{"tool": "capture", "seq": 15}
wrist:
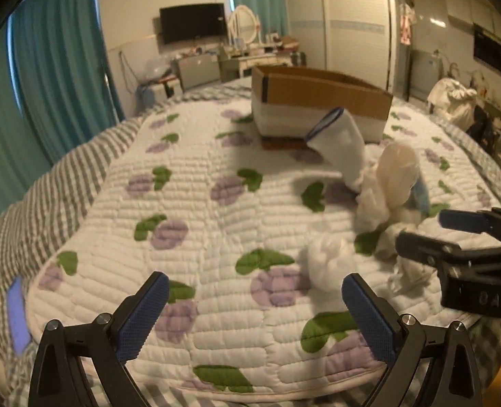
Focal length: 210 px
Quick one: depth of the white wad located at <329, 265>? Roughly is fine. About 0.14 metres
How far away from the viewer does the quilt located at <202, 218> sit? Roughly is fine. About 0.24 metres
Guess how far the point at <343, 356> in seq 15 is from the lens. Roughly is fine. About 0.10 metres
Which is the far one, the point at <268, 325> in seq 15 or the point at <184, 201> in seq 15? The point at <184, 201> in seq 15
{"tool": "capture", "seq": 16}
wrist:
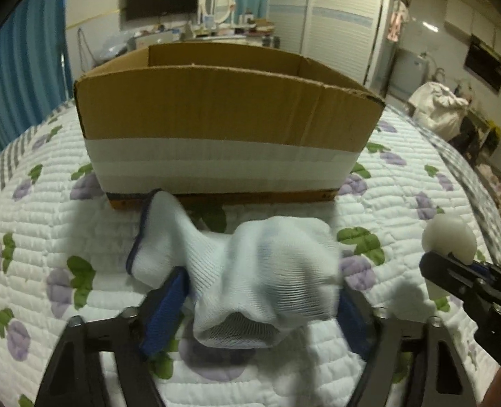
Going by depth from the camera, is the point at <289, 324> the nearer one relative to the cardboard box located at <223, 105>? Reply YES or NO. YES
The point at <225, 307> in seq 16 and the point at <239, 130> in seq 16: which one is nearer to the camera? The point at <225, 307> in seq 16
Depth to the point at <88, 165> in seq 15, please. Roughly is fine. About 0.32 metres
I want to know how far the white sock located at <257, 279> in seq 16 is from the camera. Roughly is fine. About 0.09 metres
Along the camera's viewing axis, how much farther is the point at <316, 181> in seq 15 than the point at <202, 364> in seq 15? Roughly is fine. About 0.13 metres
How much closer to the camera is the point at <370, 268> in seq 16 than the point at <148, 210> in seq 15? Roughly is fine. 0.11 metres
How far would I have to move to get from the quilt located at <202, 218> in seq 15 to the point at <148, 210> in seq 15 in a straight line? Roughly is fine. About 0.08 metres
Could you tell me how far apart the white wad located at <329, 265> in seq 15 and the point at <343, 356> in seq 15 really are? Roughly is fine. About 0.07 metres
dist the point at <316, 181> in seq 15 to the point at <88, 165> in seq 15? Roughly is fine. About 0.40 metres
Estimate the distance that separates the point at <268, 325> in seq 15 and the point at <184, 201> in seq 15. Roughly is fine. About 0.18 metres
